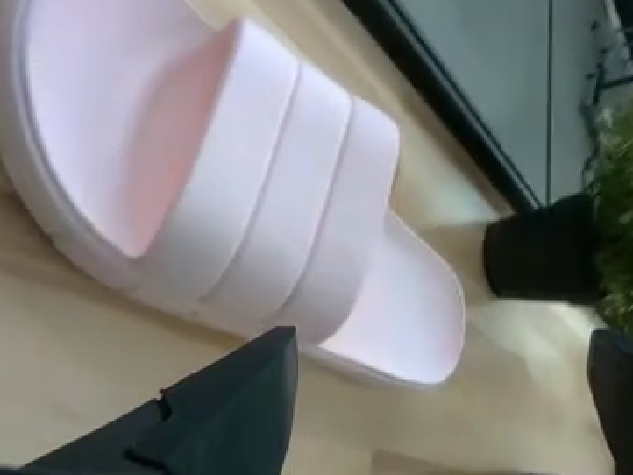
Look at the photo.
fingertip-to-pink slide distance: 9 centimetres
